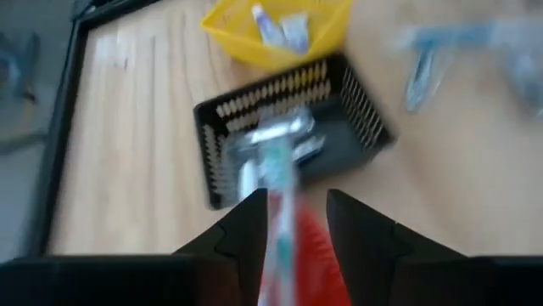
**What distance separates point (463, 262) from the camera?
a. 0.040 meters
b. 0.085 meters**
a. 0.040 meters

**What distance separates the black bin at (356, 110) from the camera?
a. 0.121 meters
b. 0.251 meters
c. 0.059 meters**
b. 0.251 meters

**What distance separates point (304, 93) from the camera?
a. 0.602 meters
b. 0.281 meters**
b. 0.281 meters

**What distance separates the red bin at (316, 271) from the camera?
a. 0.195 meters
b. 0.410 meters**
a. 0.195 meters

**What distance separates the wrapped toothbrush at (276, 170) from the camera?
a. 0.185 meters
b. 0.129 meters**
a. 0.185 meters

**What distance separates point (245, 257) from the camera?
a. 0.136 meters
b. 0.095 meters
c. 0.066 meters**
c. 0.066 meters

